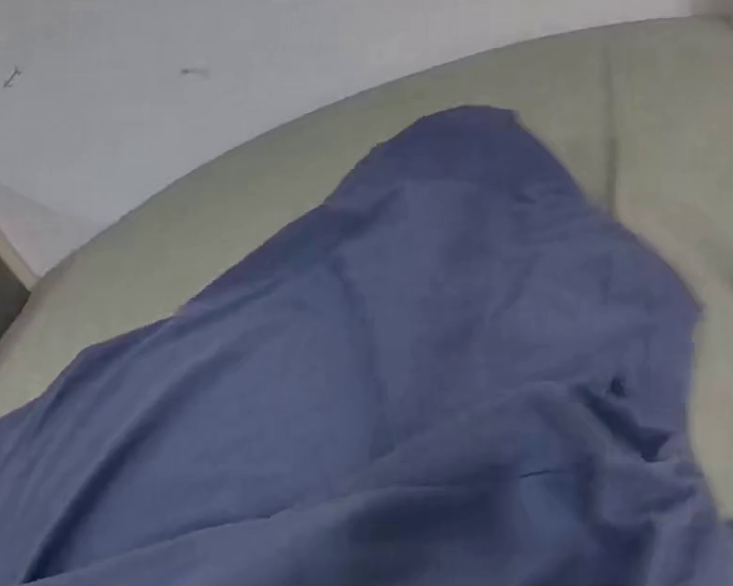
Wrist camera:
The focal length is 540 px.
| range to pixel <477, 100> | 59.2 cm |
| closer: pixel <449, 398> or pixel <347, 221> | Pixel <449, 398> |
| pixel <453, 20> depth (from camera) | 82.6 cm |
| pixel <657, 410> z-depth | 18.5 cm |
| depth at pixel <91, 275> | 80.8 cm |
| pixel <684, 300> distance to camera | 22.0 cm |
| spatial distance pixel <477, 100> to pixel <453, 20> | 32.7 cm |
